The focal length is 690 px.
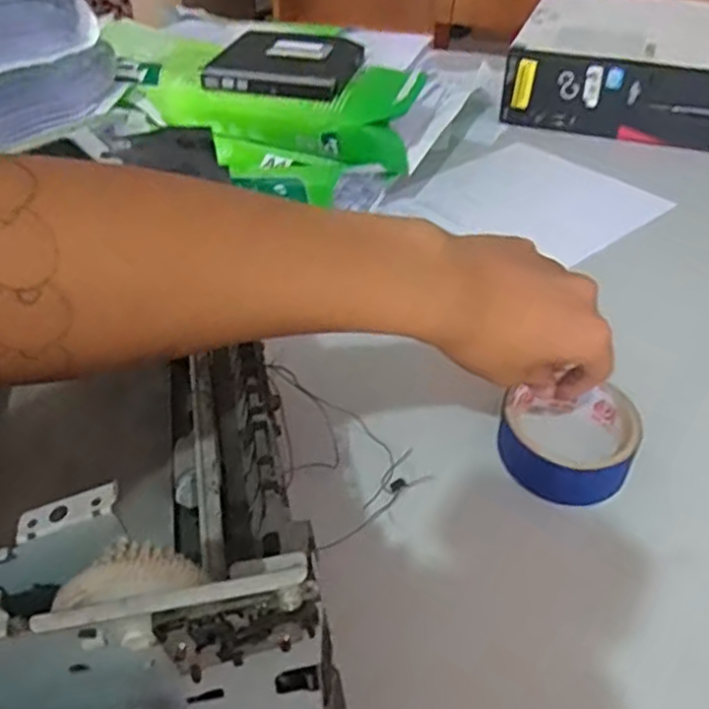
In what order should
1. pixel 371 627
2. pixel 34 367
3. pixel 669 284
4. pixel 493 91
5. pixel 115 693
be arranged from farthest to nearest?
1. pixel 493 91
2. pixel 669 284
3. pixel 371 627
4. pixel 34 367
5. pixel 115 693

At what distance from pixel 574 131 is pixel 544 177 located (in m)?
0.149

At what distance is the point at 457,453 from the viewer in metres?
0.457

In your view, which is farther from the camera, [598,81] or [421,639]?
[598,81]

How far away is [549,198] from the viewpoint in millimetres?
754

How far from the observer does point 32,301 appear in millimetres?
193

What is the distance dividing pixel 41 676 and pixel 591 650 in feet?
0.957

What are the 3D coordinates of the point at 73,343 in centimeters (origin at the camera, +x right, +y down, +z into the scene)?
(-8.4, -0.3, 20.7)

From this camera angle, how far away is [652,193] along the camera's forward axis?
76.1 centimetres

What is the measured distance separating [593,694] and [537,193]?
546 millimetres

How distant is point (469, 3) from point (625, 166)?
48.89 inches

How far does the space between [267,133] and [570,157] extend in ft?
1.252

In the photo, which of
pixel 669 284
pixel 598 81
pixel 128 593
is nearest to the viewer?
pixel 128 593

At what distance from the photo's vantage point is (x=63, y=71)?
62.2 cm

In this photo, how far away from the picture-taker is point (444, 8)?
6.681 feet

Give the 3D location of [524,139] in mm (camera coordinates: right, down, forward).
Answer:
(214, -271, 874)

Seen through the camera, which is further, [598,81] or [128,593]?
[598,81]

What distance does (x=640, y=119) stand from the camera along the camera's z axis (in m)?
0.851

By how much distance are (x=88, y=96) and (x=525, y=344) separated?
555 mm

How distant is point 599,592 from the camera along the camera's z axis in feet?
1.289

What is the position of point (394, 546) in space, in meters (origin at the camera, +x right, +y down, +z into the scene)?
(0.023, 0.110, 0.401)

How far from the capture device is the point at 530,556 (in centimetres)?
41.1
